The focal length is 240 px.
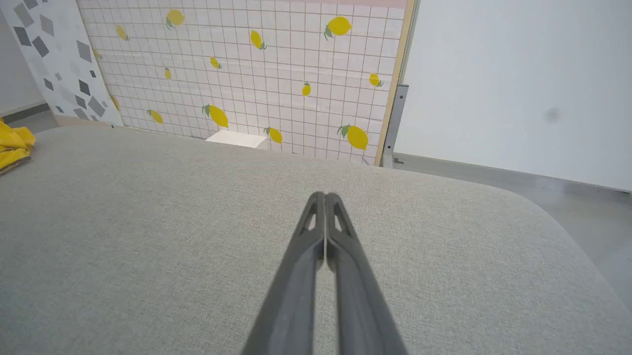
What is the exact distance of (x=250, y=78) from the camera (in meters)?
0.904

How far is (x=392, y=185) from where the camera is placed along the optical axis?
15.76 inches

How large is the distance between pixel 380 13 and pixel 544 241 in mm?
695

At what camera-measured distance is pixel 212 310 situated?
0.712 feet

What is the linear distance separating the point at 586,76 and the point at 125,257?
1.255 m

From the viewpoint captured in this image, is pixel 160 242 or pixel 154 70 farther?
pixel 154 70

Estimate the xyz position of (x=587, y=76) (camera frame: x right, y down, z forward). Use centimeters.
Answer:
(87.5, -32.2, 75.0)

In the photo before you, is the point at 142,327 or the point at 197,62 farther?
the point at 197,62

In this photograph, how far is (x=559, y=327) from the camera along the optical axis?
219 mm

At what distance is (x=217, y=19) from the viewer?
0.821 meters

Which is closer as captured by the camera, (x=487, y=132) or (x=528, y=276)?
(x=528, y=276)

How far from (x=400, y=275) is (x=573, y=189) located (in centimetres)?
119.9

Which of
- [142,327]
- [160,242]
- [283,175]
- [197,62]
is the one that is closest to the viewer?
[142,327]

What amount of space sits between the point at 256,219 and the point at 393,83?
26.76 inches

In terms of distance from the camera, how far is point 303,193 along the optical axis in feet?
1.187

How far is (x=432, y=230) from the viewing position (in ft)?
1.032

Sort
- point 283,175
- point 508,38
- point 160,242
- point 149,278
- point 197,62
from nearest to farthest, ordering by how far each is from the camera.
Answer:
point 149,278
point 160,242
point 283,175
point 508,38
point 197,62

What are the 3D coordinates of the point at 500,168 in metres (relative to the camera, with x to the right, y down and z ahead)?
(0.764, -0.031, 1.008)

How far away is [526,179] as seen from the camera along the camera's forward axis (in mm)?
1006

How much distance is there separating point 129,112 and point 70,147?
84.9cm

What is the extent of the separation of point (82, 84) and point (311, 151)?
1.150 metres

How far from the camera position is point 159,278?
23.6 cm

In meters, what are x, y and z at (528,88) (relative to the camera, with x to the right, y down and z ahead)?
(0.726, -0.303, 0.821)
